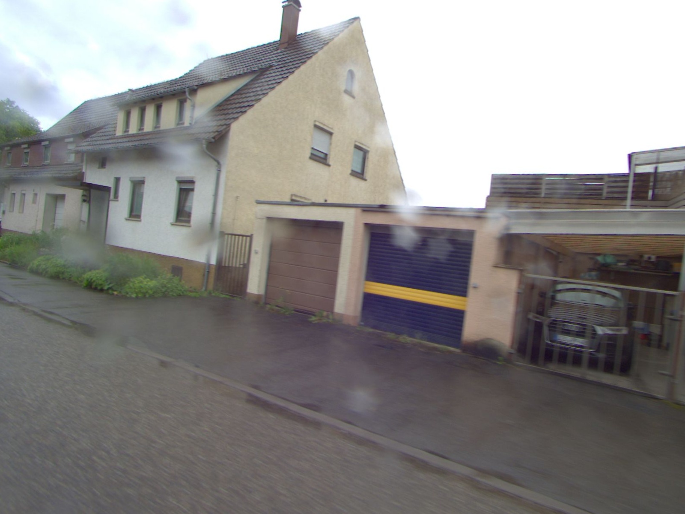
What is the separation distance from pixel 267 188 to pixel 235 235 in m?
2.15

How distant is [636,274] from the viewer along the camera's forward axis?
39.4 feet

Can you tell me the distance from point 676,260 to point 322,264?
10.1 metres

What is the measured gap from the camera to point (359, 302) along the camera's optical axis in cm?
915

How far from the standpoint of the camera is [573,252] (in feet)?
41.6

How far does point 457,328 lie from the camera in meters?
7.88

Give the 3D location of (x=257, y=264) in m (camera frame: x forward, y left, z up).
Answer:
(10.96, 2.16, -0.20)

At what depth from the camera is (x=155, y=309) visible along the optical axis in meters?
9.04

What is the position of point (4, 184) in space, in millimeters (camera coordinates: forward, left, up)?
(23899, 18063, 3699)

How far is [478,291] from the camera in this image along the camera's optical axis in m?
7.43

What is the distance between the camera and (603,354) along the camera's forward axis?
6.19 meters

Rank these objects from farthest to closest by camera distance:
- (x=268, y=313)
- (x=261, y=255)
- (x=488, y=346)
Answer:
1. (x=261, y=255)
2. (x=268, y=313)
3. (x=488, y=346)

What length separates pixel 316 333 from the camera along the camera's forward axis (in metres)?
7.99

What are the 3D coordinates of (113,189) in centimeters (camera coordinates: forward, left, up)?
(1617, 842, 239)

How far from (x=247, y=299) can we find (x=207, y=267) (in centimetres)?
182

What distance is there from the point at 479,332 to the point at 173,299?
7393 mm

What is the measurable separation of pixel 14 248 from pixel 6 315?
10.5 m

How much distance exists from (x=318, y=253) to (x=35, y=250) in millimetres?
12257

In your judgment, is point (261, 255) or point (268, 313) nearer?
point (268, 313)

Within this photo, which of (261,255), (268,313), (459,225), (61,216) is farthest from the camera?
(61,216)

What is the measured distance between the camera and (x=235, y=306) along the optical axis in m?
10.5

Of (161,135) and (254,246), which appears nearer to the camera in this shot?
(254,246)

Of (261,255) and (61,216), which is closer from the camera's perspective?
(261,255)
